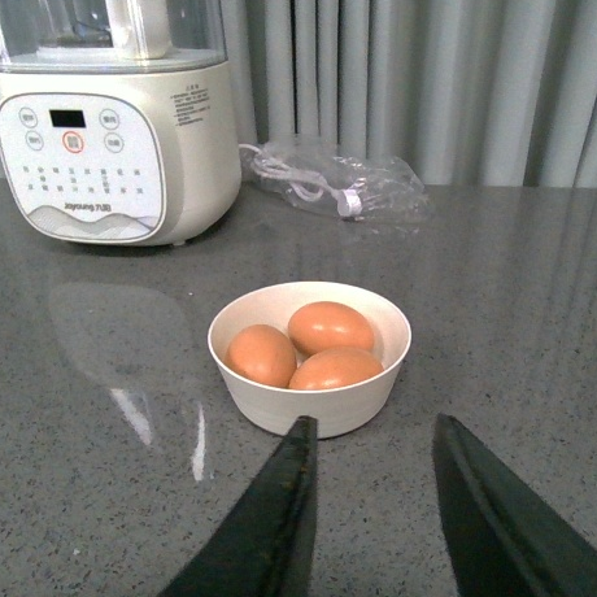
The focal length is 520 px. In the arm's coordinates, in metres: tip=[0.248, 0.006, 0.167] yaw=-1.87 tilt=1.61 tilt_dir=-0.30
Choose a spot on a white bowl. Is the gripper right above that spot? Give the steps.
White bowl: pixel (310, 392)
Spot straight below the gripper: below the image
Offset right in the image ≈ -0.017 m
Offset up in the image ≈ 0.130 m
Image right, in the arm's axes = (cos(yaw), sin(yaw)) = (cos(-1.87), sin(-1.87)) = (-0.295, -0.956)
Image up, in the arm's axes = (-sin(yaw), cos(yaw)) = (0.956, -0.295)
Move = offset right × image right + offset up × image up = -0.017 × (-0.295, -0.956) + 0.130 × (0.956, -0.295) = (0.129, -0.022) m
New position = tip + move = (0.248, 0.006) + (0.129, -0.022) = (0.377, -0.016) m
Distance to move = √(0.129² + (-0.022)²) = 0.131 m
Lined up (within 0.02 m)? 0.131 ≥ 0.02, so no
